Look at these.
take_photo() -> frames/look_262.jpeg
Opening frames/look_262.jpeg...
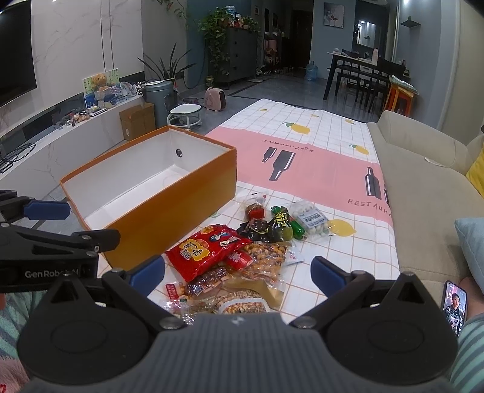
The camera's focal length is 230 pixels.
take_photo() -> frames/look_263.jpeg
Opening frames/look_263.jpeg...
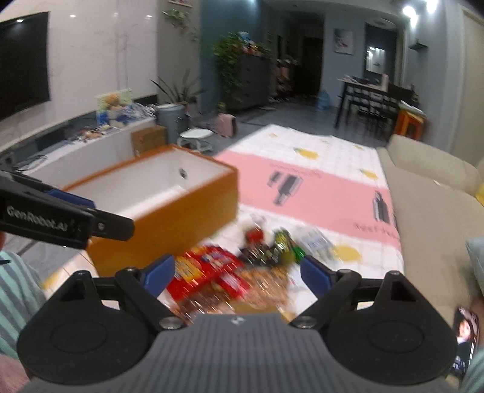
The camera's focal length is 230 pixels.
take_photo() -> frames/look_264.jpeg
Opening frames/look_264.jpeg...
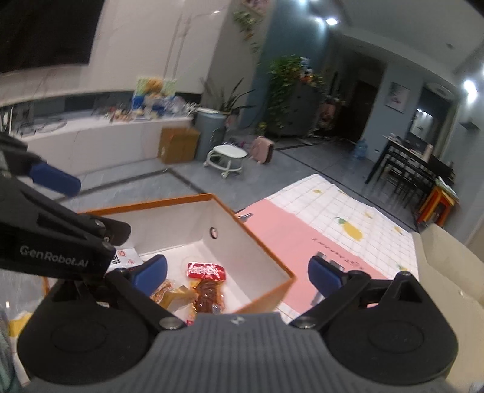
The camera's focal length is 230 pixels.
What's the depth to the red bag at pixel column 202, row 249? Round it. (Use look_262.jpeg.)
The distance from the camera to the red bag at pixel column 202, row 249 is 34 centimeters.
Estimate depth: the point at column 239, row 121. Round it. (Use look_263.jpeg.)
The camera's distance to the point at column 239, row 121 comes out to 289 centimeters.
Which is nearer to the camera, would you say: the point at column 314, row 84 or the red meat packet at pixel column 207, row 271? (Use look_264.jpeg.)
For the point at column 314, row 84 versus the red meat packet at pixel column 207, row 271, closer to the camera is the red meat packet at pixel column 207, row 271.
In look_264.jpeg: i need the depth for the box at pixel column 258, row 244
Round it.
The box at pixel column 258, row 244 sits 33 centimeters from the camera.
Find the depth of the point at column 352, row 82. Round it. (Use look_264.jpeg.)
The distance between the lens and the point at column 352, row 82 is 460 centimeters.
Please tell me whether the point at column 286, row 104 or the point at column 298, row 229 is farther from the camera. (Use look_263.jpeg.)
Of the point at column 286, row 104 and the point at column 298, row 229, the more distant from the viewpoint is the point at column 286, row 104.
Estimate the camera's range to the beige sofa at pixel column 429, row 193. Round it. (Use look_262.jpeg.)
The depth of the beige sofa at pixel column 429, row 193 is 53 centimeters.
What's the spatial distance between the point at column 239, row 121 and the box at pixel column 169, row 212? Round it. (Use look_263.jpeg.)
The direct distance between the point at column 239, row 121 and the box at pixel column 169, row 212 works out to 280 centimeters.
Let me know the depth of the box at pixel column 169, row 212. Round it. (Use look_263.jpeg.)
The depth of the box at pixel column 169, row 212 is 32 centimeters.
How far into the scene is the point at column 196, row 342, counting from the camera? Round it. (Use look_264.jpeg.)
Along the camera's viewing axis, the point at column 196, row 342 is 5 centimeters out.
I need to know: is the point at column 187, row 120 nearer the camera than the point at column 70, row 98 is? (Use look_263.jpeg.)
No.
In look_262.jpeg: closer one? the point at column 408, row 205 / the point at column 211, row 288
Depth-wise, of the point at column 408, row 205 and the point at column 211, row 288, the nearer is the point at column 211, row 288.
